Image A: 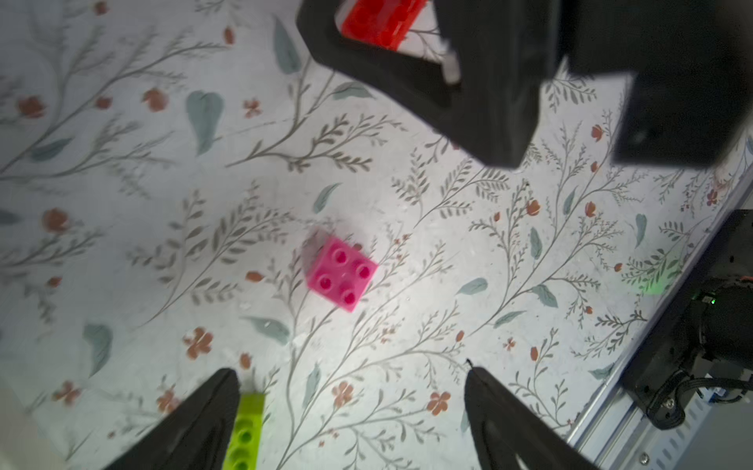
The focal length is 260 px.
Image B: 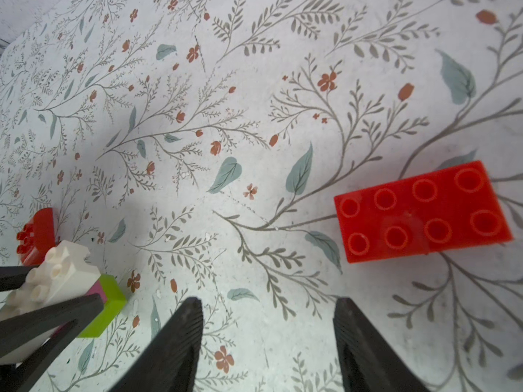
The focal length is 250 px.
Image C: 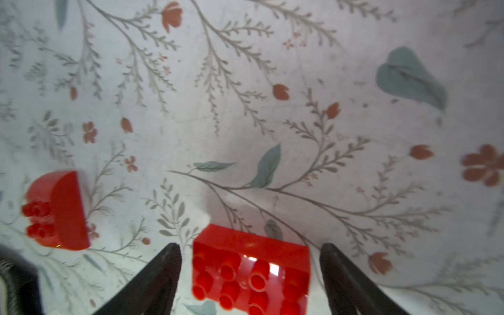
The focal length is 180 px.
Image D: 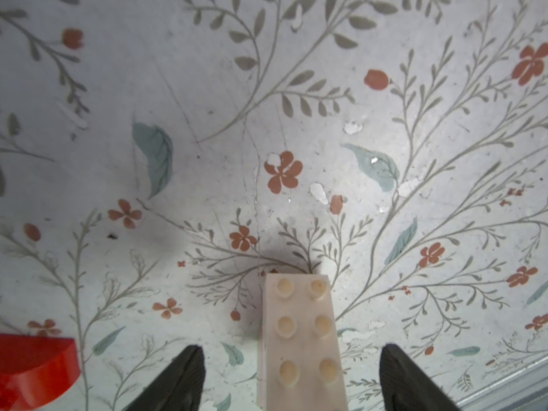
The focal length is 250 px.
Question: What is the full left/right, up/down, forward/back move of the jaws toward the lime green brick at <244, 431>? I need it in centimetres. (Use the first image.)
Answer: About 6.1 centimeters left, 6.5 centimeters down and 1.9 centimeters forward.

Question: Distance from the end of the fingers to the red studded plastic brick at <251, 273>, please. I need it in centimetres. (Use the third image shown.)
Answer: The fingertips are 0.8 centimeters from the red studded plastic brick at <251, 273>.

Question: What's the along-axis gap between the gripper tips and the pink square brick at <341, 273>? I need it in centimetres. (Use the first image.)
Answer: 6.5 centimeters.

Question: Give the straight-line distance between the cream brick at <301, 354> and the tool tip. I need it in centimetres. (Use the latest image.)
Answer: The cream brick at <301, 354> is 0.4 centimeters away.

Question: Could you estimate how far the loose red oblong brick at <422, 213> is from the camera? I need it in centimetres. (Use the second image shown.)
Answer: The loose red oblong brick at <422, 213> sits about 10.8 centimeters away.

